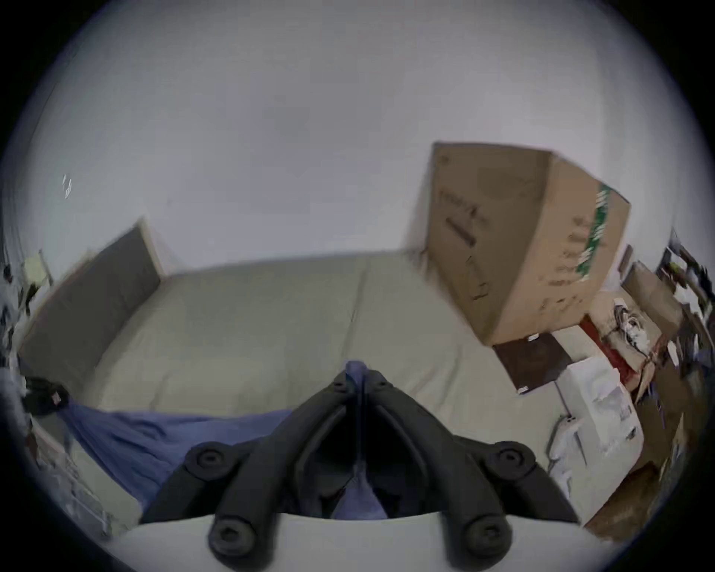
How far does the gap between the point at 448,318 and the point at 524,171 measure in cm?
44.1

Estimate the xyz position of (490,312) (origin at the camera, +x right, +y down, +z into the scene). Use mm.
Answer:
(340, 66, 472)

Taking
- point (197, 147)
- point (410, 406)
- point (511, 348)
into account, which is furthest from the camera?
point (197, 147)

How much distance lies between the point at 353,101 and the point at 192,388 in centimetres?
105.7

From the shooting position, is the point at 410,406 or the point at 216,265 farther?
the point at 216,265

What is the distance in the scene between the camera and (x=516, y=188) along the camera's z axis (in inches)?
13.23

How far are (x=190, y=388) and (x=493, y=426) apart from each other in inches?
27.77

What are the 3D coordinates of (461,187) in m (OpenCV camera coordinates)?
(0.332, -0.317, 0.576)

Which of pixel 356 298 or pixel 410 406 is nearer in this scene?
pixel 410 406

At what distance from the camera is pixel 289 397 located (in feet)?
1.307

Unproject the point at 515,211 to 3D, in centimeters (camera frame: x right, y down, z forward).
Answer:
(34.0, -16.1, 35.3)

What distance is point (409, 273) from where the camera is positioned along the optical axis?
0.783m

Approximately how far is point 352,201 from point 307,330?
576 millimetres

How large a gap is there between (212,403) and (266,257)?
678mm

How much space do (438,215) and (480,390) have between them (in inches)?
25.80

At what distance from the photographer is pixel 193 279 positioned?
0.776 metres

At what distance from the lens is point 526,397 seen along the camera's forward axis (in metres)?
0.352

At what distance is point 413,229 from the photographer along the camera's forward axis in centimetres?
94.1

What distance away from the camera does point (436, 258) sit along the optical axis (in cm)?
82.6

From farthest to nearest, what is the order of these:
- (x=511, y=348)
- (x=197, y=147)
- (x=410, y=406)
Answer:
(x=197, y=147) > (x=511, y=348) > (x=410, y=406)

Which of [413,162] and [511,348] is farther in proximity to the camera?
[413,162]

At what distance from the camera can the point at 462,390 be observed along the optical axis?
0.399 meters

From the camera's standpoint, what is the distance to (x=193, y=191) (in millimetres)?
734
